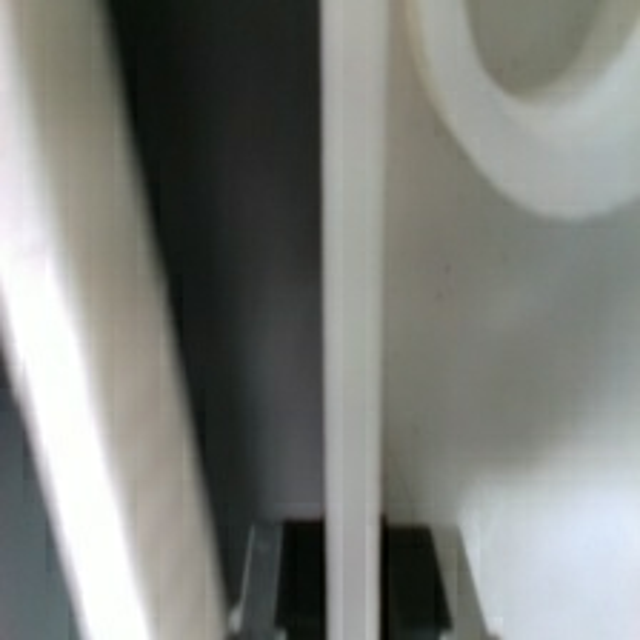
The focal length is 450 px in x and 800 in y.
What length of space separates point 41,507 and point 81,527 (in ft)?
0.20

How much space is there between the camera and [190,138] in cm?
11.7

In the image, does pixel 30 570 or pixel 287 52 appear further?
pixel 30 570

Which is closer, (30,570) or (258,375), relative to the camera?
(258,375)

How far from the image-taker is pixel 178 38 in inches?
4.45

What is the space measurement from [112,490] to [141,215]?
0.138 feet

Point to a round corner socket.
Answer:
(544, 115)

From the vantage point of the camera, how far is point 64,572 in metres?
0.16

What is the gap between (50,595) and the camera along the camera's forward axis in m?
0.16

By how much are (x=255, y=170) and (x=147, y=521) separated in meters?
0.06

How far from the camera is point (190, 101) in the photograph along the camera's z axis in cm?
11.5

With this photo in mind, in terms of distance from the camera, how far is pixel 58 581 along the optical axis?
0.16 metres

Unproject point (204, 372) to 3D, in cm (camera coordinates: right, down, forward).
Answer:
(-3.5, 0.9, 13.0)

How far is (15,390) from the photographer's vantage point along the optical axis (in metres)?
0.15

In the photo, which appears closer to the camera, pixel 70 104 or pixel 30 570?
pixel 70 104

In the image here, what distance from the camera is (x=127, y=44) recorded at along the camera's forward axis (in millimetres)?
118

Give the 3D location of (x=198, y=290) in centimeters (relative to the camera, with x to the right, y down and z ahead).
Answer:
(-3.5, -0.4, 12.6)

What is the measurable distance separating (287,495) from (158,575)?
3.7 centimetres
